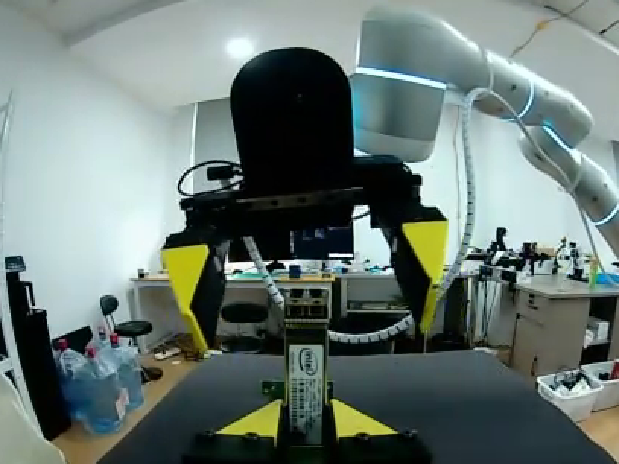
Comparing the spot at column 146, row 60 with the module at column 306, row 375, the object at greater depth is the spot at column 146, row 60.
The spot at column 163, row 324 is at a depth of 9.8 ft.
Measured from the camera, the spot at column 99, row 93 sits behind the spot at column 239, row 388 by 5.2 ft.
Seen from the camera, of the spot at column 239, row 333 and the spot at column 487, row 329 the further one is the spot at column 239, row 333.
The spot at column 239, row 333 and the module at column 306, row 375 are 10.2 ft apart.
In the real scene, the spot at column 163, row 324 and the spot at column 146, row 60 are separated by 8.4 ft, point to point.
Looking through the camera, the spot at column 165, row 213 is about 10.6 ft away.
